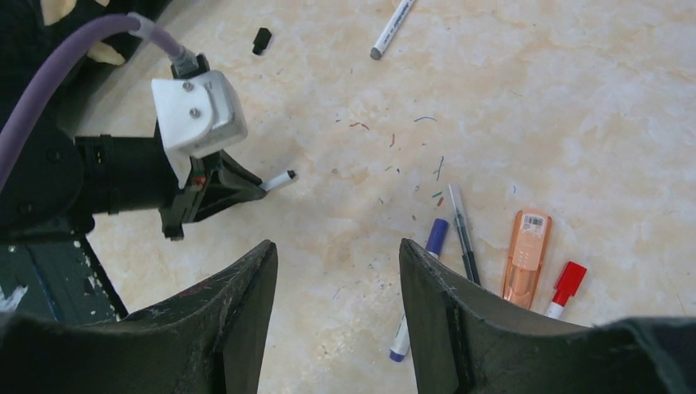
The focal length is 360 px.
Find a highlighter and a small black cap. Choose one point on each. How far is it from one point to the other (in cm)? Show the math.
Highlighter: pixel (533, 221), depth ≈ 28.0 cm
Small black cap: pixel (264, 34), depth ≈ 43.8 cm
Offset in the image plane ≈ 33.4 cm
Depth offset = 43.8 − 28.0 = 15.8 cm
Total distance = √(offset in the image plane² + depth offset²) = √(33.4² + 15.8²) = 36.9 cm
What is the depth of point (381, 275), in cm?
31.6
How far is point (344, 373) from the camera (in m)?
0.300
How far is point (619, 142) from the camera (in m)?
0.292
